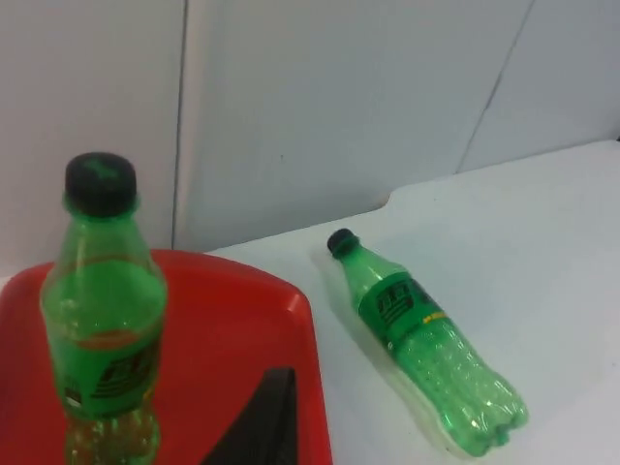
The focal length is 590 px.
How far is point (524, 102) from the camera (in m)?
0.755
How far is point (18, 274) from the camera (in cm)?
48.5
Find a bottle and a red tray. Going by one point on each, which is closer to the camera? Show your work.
Bottle: at (479, 407), depth ≈ 44.6 cm
Red tray: at (237, 322), depth ≈ 51.7 cm
Comparison: 44.6 < 51.7
Closer: bottle
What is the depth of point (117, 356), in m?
0.296
